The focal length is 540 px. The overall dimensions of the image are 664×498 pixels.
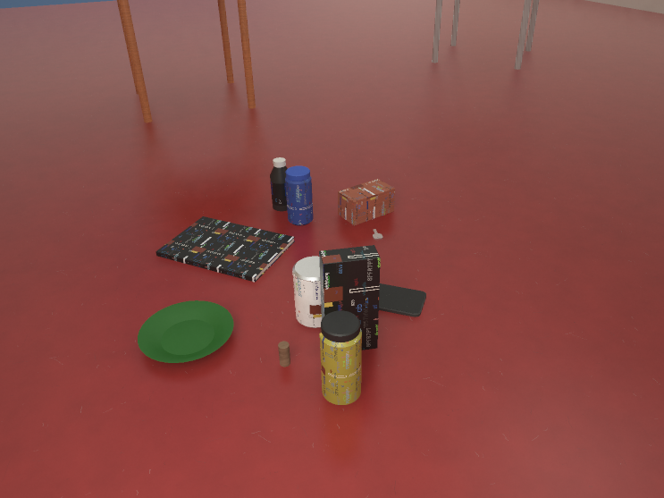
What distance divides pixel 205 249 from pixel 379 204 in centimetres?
41.6

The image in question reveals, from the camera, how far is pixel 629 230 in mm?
1232

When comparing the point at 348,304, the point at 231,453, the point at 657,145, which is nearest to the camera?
the point at 231,453

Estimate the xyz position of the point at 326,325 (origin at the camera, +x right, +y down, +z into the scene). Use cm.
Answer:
(-0.8, 10.7, 75.8)

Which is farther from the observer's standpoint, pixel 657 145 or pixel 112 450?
pixel 657 145

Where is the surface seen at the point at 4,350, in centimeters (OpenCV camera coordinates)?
(-56.4, 17.4, 93.6)

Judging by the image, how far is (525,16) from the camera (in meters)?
2.315

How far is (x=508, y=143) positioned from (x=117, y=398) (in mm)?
1344

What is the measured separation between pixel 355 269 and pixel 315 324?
0.178 metres

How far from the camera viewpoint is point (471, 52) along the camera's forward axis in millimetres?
2733

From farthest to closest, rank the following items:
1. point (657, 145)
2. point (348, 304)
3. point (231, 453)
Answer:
point (657, 145) > point (348, 304) > point (231, 453)

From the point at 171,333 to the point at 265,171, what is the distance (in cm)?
70.6

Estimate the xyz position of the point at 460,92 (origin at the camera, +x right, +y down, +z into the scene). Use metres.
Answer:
(0.511, -0.621, 2.154)

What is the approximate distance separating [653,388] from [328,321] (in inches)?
20.25

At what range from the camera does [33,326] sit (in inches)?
38.86

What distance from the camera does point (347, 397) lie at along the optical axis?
0.803 metres

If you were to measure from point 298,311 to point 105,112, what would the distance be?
147.8cm

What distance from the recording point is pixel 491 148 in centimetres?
165.5

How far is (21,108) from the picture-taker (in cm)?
209.7

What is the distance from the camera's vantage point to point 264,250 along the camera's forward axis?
3.833ft

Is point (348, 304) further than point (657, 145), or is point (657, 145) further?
point (657, 145)

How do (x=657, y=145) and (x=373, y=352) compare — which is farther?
(x=657, y=145)

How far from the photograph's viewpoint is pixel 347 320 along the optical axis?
76.6 centimetres
